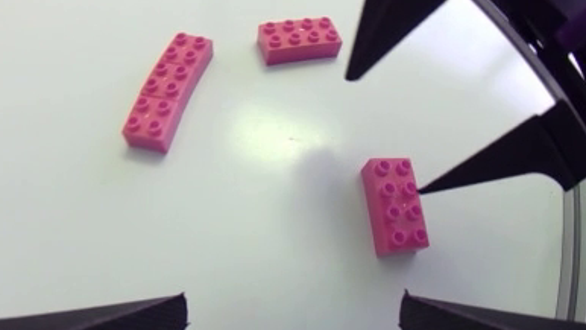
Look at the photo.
Find which of the red four-by-two brick @ (393, 206) and the shorter red brick @ (299, 37) lies farther from the camera. Between the red four-by-two brick @ (393, 206) and the shorter red brick @ (299, 37), the one lying at greater depth is the shorter red brick.
Planning a pinch grasp on the red four-by-two brick @ (393, 206): how wide is it? A gripper closing on the red four-by-two brick @ (393, 206) needs an opening of about 3.5 centimeters.
Estimate depth: the long red brick @ (167, 92). Relative to the camera, the long red brick @ (167, 92) sits at a depth of 21.4 centimeters.
How long is the red four-by-two brick @ (393, 206), as best you can tell? The length of the red four-by-two brick @ (393, 206) is about 6.2 centimeters.
